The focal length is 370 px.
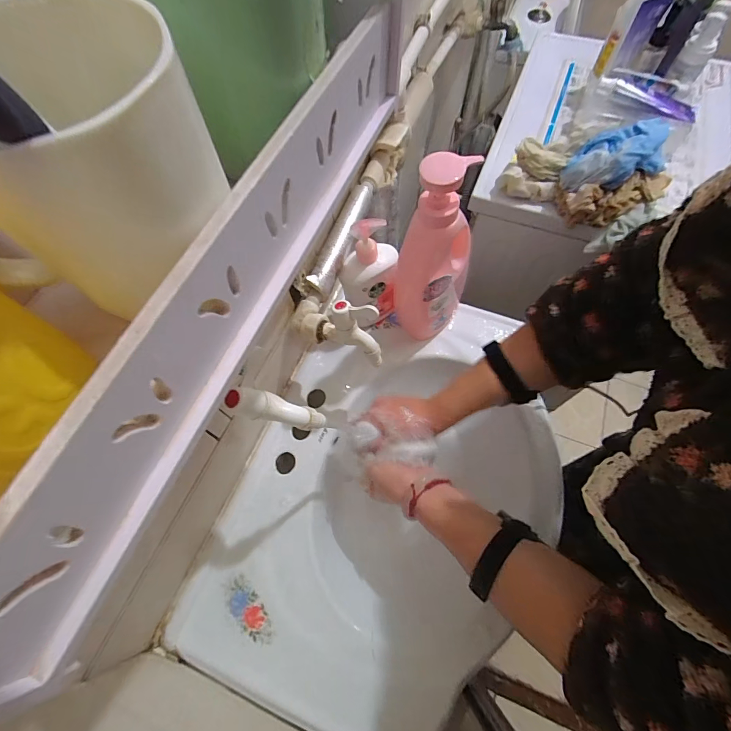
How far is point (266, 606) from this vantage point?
1.545 feet

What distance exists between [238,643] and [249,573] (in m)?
0.076

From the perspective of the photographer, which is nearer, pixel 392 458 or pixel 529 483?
pixel 392 458

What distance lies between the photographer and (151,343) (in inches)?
4.98

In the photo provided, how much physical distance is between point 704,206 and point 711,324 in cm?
7.6

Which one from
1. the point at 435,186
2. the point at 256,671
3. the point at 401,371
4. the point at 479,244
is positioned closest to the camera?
the point at 435,186

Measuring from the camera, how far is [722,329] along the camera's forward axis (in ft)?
0.716

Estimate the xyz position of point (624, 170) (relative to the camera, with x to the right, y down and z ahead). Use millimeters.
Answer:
(384, -289, 546)

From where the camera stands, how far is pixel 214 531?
1.638ft

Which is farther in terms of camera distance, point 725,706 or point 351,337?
point 351,337

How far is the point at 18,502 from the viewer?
0.334ft

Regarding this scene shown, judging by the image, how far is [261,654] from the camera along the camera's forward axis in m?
0.444

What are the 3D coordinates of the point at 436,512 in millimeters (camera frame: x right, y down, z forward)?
(80, 165, 413)

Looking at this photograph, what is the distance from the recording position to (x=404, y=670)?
435 mm

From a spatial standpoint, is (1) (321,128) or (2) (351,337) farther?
(2) (351,337)

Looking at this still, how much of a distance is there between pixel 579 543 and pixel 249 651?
0.558 meters

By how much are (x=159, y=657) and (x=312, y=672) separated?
188mm

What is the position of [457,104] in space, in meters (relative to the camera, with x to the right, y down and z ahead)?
(0.300, -0.853, 1.202)

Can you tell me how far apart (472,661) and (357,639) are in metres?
0.138

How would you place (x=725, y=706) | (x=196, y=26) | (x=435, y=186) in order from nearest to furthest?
(x=196, y=26) < (x=725, y=706) < (x=435, y=186)

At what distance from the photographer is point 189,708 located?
1.266 ft

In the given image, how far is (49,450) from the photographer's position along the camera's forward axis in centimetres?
10.7
